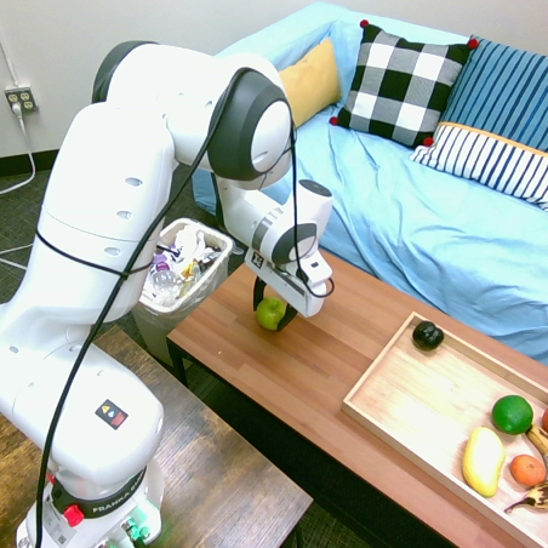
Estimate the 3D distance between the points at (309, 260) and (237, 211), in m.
0.192
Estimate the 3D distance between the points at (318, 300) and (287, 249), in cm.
18.7
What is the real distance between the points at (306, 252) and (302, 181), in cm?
13.5
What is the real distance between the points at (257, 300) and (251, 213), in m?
0.303
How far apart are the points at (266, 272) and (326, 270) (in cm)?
14.1
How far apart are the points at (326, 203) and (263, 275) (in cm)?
24.6
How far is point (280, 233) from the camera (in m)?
0.822
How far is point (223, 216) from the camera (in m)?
0.865
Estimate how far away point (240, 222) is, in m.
0.854
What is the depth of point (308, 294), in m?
0.957
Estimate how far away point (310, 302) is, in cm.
95.7
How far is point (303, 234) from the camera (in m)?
0.829
